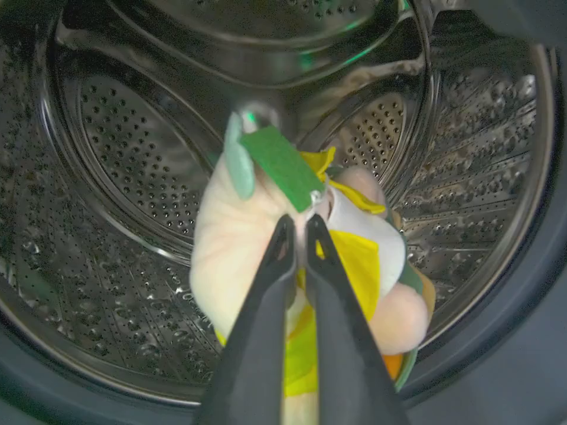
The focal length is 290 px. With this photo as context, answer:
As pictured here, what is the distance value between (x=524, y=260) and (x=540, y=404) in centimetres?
8.5

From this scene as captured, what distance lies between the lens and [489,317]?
19.6cm

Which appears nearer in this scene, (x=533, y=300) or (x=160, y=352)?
(x=533, y=300)

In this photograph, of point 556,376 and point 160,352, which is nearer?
point 556,376

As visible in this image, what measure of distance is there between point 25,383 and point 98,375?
0.047 m

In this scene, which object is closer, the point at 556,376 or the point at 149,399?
the point at 556,376

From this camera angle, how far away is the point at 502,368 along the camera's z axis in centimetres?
17.4

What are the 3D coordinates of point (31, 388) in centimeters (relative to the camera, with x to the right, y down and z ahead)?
(-12.5, 8.8, 15.0)

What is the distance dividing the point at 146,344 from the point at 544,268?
285 millimetres

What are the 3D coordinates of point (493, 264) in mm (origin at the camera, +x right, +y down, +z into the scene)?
(159, 40, 209)

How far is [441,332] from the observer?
0.222 m

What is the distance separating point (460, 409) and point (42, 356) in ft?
0.825

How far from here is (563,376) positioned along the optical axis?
0.144 metres

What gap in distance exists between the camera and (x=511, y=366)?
0.170 meters

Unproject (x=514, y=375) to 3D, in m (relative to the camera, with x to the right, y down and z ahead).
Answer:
(0.142, 0.101, 0.167)

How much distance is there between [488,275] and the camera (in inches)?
8.26

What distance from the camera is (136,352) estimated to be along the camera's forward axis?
0.224 meters

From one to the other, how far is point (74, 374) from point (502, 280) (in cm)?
28.4

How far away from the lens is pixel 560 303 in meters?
0.150

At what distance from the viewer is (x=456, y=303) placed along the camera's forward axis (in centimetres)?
22.6

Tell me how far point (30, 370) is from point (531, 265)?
0.964 feet
